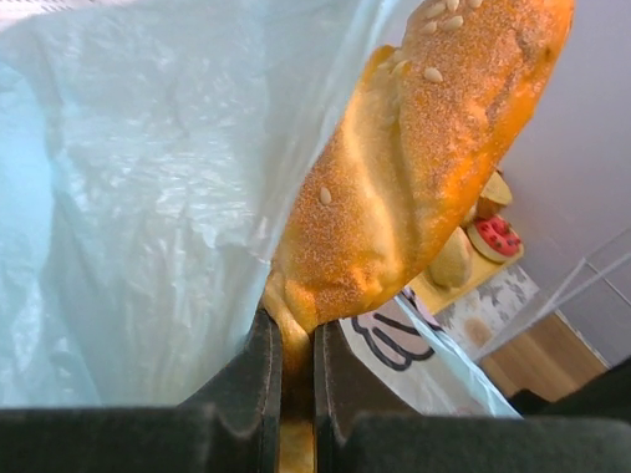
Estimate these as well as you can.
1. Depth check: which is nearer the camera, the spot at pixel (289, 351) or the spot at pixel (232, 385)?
The spot at pixel (232, 385).
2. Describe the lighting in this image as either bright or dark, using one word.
Bright
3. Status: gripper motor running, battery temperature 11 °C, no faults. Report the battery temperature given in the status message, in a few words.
11 °C
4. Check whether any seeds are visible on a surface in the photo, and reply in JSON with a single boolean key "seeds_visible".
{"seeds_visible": true}
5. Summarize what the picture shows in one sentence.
A dark two-fingered gripper is at a golden, seed-topped piece of bread beside a pale blue translucent plastic bag, with more bread-like items on a yellow surface in the background.
